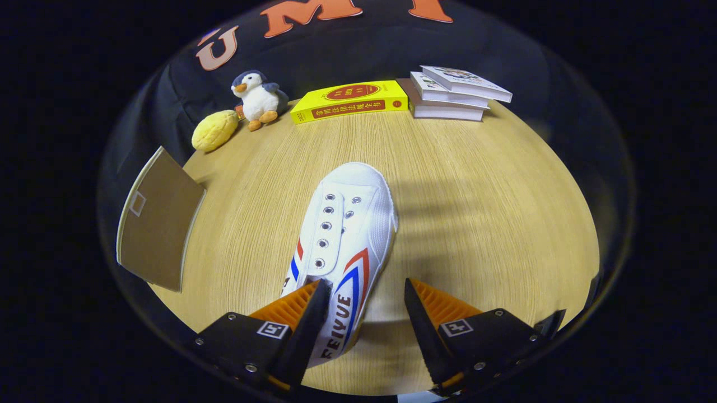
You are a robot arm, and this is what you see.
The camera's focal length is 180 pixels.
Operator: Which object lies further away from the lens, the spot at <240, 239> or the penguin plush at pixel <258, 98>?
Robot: The penguin plush at pixel <258, 98>.
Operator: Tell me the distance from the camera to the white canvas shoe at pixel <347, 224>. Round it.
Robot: 16cm.
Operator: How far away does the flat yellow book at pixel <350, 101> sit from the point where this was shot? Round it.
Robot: 33cm.
